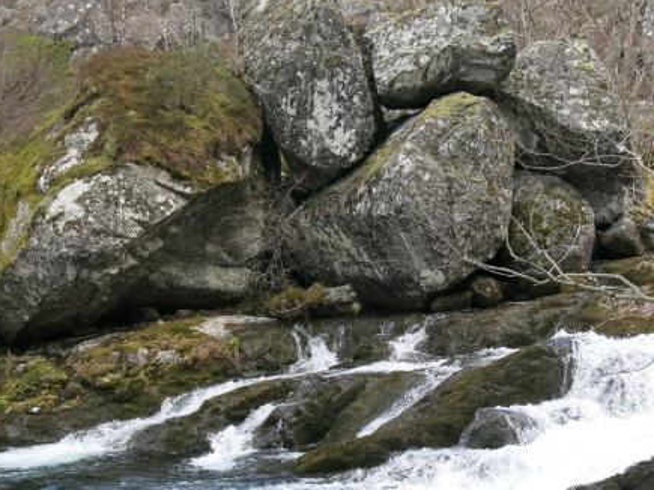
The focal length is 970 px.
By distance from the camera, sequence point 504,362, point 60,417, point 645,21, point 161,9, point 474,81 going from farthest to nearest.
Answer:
point 161,9
point 645,21
point 474,81
point 60,417
point 504,362

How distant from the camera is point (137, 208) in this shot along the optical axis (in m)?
17.7

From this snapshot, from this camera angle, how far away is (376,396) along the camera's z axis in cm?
1439

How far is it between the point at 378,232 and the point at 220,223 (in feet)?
11.1

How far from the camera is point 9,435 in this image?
52.0 feet

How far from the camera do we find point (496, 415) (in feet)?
40.1

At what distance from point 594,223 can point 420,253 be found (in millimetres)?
4497

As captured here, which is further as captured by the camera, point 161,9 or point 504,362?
point 161,9

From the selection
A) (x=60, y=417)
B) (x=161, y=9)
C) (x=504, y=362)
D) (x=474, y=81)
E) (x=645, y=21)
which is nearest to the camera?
(x=504, y=362)

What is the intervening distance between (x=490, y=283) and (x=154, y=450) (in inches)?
285

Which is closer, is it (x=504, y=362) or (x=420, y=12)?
(x=504, y=362)

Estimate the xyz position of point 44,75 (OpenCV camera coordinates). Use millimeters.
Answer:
(-8024, -4797, 27809)

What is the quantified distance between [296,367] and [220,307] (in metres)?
3.22

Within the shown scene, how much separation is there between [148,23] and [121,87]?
26.4 metres

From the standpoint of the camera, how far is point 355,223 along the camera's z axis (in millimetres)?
18695

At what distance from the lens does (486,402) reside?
42.0 ft

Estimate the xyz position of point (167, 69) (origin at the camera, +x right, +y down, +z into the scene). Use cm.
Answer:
(-322, -353, 1980)

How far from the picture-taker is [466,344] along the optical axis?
53.9 ft

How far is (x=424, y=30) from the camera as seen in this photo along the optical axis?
64.7 feet

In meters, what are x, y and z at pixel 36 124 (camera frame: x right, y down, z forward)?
(-6.65, -2.77, 22.42)

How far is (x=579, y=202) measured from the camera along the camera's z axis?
19.9 metres

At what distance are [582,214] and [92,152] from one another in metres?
9.67

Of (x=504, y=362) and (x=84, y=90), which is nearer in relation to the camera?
(x=504, y=362)
